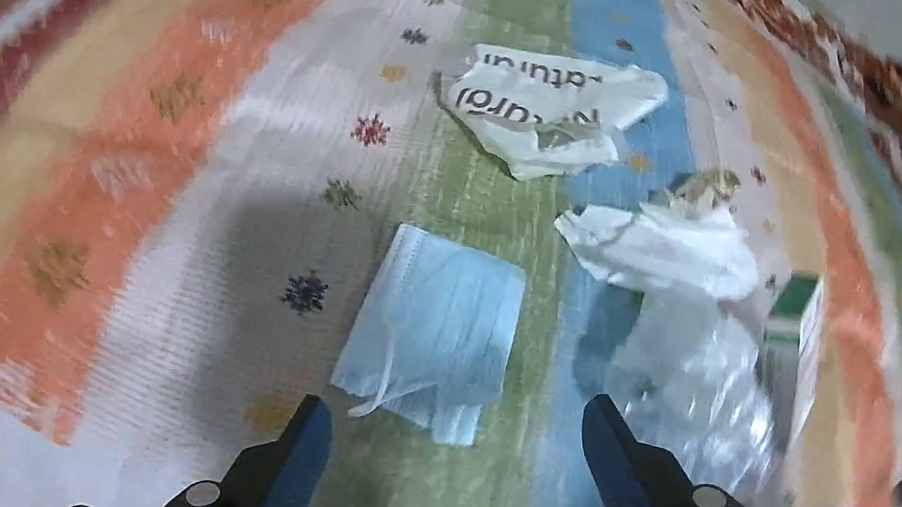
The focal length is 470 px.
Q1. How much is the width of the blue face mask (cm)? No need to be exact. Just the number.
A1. 7

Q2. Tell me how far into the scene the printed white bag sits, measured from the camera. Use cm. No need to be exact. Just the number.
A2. 25

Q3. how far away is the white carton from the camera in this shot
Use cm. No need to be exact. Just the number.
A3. 21

